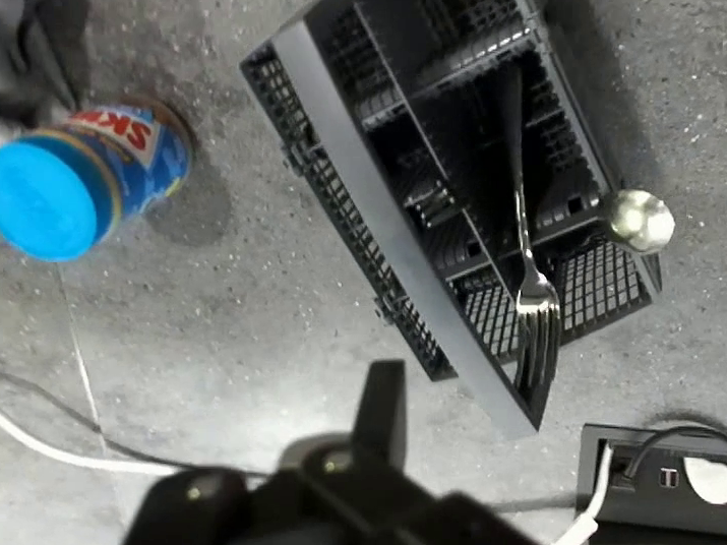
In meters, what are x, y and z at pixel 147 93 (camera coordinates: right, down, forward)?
(-0.149, -0.126, 0.559)

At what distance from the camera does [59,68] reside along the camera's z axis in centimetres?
56.7

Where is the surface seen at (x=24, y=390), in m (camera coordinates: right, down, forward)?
(-0.310, 0.111, 0.737)

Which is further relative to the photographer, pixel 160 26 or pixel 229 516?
pixel 160 26

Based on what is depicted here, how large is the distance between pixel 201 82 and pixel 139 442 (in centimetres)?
35.5

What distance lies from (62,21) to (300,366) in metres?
0.303

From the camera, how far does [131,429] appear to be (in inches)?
28.35

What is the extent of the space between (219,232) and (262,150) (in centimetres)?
8.0

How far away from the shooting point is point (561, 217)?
400 mm

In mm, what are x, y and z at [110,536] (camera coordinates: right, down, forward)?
(-258, 274, 802)

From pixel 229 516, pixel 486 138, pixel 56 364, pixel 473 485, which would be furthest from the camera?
pixel 56 364

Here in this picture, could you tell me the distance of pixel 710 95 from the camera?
1.465 feet

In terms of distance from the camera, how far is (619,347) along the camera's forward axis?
0.538m

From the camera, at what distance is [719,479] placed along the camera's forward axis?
0.549 metres

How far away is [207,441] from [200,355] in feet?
0.311

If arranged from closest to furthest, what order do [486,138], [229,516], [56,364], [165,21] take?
[229,516]
[486,138]
[165,21]
[56,364]

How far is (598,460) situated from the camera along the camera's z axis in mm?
584

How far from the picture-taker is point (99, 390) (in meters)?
0.709

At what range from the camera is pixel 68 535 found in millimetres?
819

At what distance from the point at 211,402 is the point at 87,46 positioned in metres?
0.301

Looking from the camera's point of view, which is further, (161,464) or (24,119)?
(161,464)

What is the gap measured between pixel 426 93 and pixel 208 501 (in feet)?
0.950
